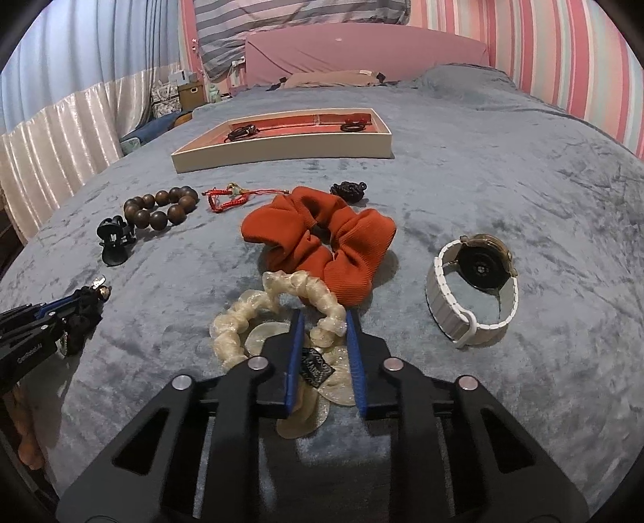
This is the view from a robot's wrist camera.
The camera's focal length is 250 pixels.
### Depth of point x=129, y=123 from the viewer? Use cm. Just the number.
139.6

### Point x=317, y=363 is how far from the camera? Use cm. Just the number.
10.2

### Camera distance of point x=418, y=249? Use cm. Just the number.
17.7

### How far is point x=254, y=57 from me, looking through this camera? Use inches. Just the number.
58.6

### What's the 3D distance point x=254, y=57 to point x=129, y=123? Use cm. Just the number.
118.5

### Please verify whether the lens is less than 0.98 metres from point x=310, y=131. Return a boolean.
true

